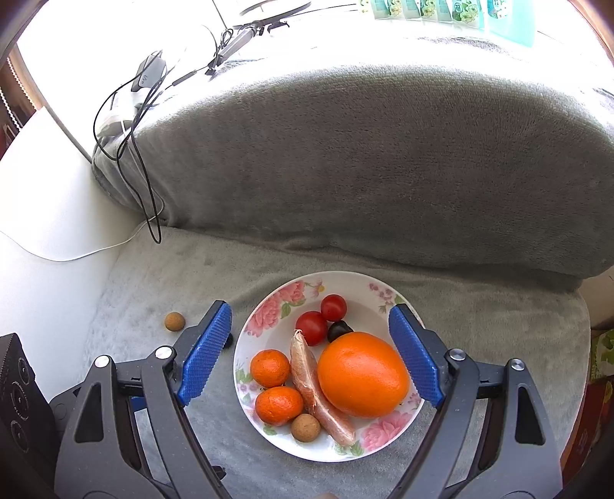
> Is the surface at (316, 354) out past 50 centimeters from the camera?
No
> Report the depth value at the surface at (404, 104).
10.9 centimeters
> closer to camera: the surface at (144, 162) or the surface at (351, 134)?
The surface at (351, 134)
